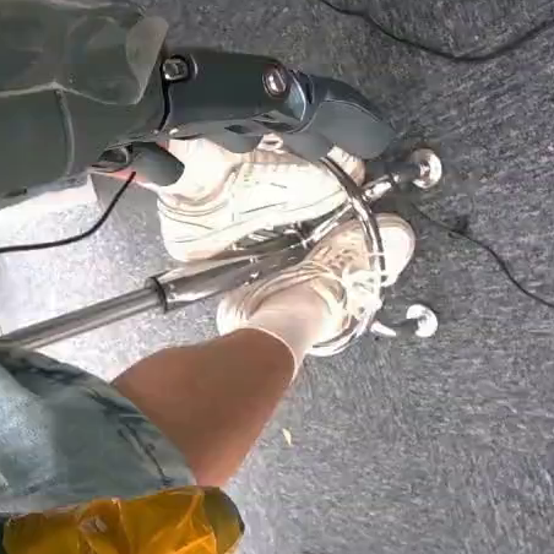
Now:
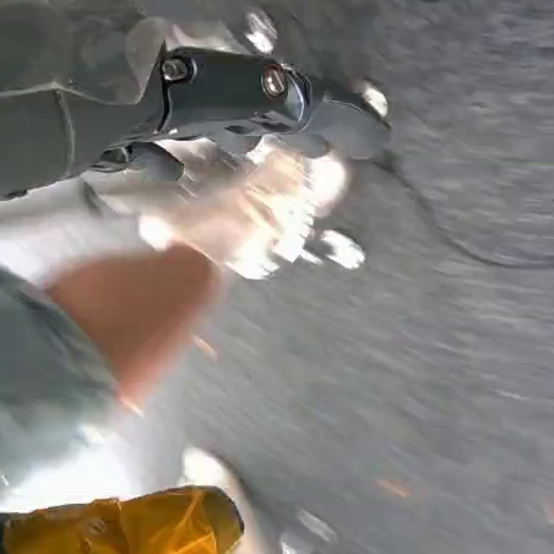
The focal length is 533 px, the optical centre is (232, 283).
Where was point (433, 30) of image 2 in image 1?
[483, 89]
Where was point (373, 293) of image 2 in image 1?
[459, 362]
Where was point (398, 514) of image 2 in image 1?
out of view
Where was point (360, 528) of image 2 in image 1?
out of view
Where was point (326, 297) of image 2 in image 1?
[410, 372]
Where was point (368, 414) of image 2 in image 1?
[475, 500]
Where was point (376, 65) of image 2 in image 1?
[430, 131]
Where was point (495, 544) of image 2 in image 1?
out of view
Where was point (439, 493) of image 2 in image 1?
out of view
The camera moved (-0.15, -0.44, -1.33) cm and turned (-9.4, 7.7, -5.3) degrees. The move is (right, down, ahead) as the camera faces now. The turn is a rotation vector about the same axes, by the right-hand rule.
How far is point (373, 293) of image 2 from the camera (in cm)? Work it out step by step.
Match in image 1: (459, 362)
Lens distortion: small
With the camera's turn undone = (459, 362) rotated by (9.4, -7.7, 5.3) degrees = (372, 289)
Shift in y = 289 - 293 = -4 px, too small to triangulate
Depth by eye ≈ 84.7 cm
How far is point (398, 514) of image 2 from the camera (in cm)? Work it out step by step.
Match in image 1: out of view, so can't triangulate
Depth by eye ≈ 98.1 cm
